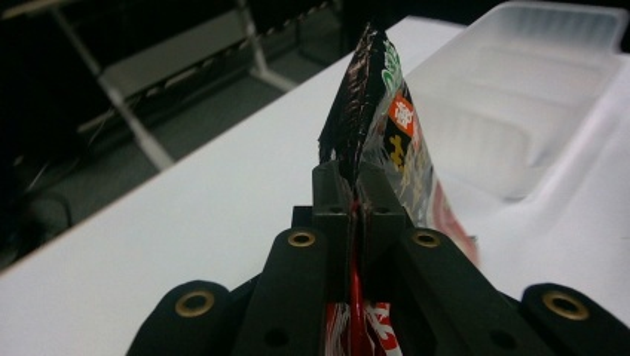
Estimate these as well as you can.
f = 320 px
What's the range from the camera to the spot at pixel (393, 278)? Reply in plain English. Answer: The camera depth at the spot at pixel (393, 278) is 77 millimetres.
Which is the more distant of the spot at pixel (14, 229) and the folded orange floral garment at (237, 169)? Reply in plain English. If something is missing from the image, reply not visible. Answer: not visible
